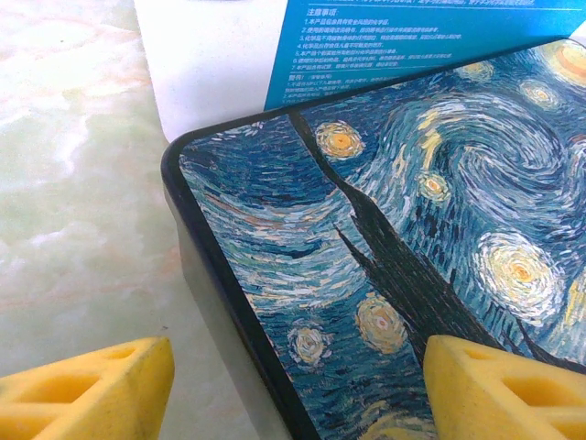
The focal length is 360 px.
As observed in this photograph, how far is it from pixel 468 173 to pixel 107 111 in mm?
201

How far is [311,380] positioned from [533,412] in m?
0.045

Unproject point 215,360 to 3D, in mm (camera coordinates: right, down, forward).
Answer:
(-35, 64, 162)

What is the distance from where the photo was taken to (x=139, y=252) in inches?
7.01

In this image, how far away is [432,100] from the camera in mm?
149

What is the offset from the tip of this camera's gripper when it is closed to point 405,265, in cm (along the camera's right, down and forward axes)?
(3.2, -1.6, 1.2)

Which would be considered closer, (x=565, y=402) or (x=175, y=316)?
(x=565, y=402)

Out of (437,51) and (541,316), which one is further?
(437,51)

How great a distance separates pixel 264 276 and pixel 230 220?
0.019m

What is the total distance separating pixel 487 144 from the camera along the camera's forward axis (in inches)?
5.61

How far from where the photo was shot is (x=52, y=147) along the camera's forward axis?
19.6 centimetres

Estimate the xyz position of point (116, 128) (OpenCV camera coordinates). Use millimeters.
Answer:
(-104, -53, 210)

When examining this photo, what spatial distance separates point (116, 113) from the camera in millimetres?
216

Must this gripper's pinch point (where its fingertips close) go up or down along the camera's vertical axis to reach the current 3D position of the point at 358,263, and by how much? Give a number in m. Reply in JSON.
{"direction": "up", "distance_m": 0.017}

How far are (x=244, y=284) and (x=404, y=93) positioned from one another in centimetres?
10.4

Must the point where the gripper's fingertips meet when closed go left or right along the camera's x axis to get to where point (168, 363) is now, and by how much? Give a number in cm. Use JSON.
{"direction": "left", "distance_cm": 3.3}

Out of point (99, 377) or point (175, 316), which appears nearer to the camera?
point (99, 377)

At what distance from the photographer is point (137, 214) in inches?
7.39

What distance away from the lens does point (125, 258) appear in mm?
175

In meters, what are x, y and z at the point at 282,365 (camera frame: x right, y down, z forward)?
(-0.003, 0.035, 0.086)

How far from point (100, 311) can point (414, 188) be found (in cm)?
14.4

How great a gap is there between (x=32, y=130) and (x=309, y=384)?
20.6 cm

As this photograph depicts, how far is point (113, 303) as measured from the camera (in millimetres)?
164

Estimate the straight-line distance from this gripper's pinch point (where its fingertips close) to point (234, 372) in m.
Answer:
0.081

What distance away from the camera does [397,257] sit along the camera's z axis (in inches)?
4.27

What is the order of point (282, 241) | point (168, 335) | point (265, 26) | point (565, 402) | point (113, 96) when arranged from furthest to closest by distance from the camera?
point (113, 96), point (168, 335), point (265, 26), point (282, 241), point (565, 402)

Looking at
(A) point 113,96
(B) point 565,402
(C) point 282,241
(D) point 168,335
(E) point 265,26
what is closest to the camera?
(B) point 565,402
